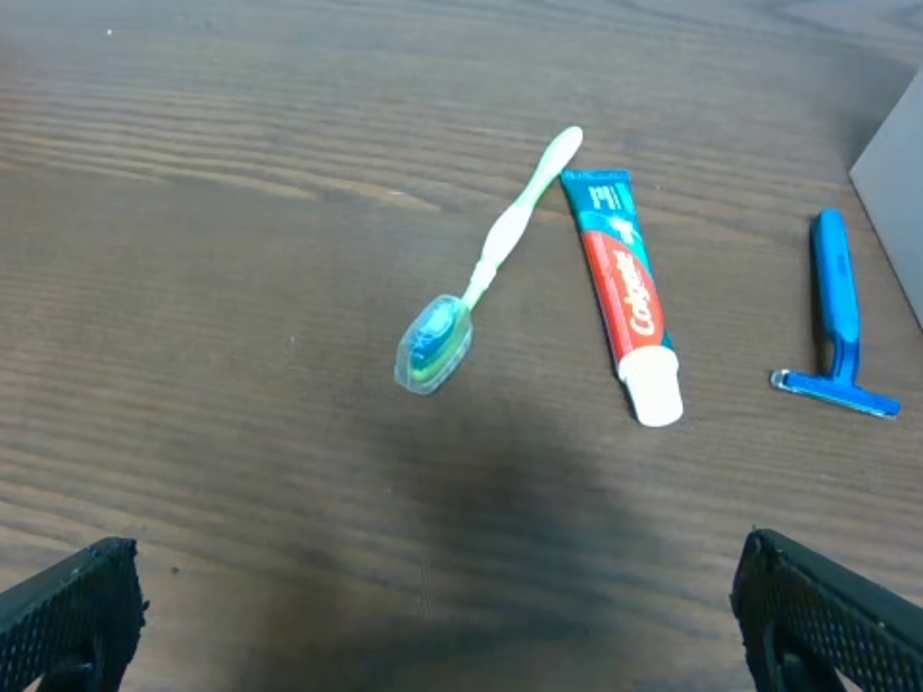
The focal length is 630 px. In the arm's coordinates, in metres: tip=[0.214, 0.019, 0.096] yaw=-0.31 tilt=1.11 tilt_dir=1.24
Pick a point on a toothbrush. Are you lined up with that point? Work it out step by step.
Toothbrush: at (435, 343)
Where the gripper would land if lowered straight down: (406, 688)
Gap right in the picture ≈ 0.008 m
Gap up in the picture ≈ 0.113 m
Picture right, in the arm's axes = (cos(yaw), sin(yaw)) = (cos(-0.31), sin(-0.31)) = (0.952, -0.305)
Picture up, in the arm's axes = (-sin(yaw), cos(yaw)) = (0.305, 0.952)
Move = gap right * picture right + gap up * picture up = 0.008 * (0.952, -0.305) + 0.113 * (0.305, 0.952) = (0.042, 0.105) m
Target = tip + move = (0.214, 0.019) + (0.042, 0.105) = (0.256, 0.124) m
Length of the move = sqrt(0.042^2 + 0.105^2) = 0.113 m
Lined up (within 0.02 m)? 0.113 >= 0.02, so no
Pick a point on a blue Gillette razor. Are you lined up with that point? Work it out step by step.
Blue Gillette razor: at (833, 387)
Where the gripper would land if lowered straight down: (406, 688)
Gap right in the picture ≈ 0.159 m
Gap up in the picture ≈ 0.101 m
Picture right, in the arm's axes = (cos(yaw), sin(yaw)) = (cos(-0.31), sin(-0.31)) = (0.952, -0.305)
Picture up, in the arm's axes = (-sin(yaw), cos(yaw)) = (0.305, 0.952)
Move = gap right * picture right + gap up * picture up = 0.159 * (0.952, -0.305) + 0.101 * (0.305, 0.952) = (0.182, 0.048) m
Target = tip + move = (0.214, 0.019) + (0.182, 0.048) = (0.396, 0.067) m
Length of the move = sqrt(0.182^2 + 0.048^2) = 0.188 m
Lined up (within 0.02 m)? 0.188 >= 0.02, so no
